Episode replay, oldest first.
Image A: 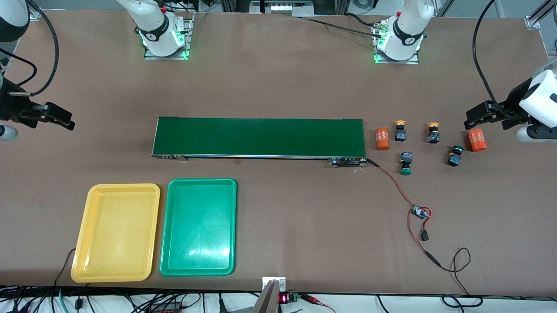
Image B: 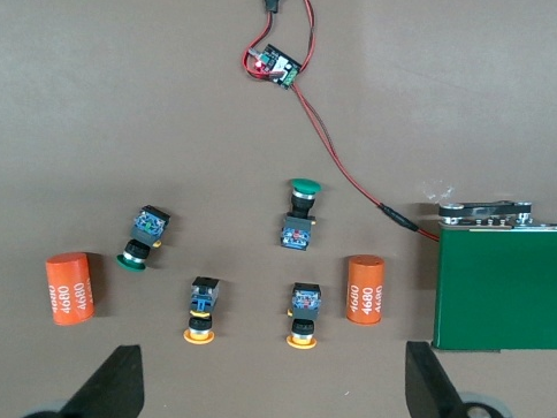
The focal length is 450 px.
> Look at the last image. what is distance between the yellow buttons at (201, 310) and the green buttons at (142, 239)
116 millimeters
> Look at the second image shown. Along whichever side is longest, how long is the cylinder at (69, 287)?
89 millimeters
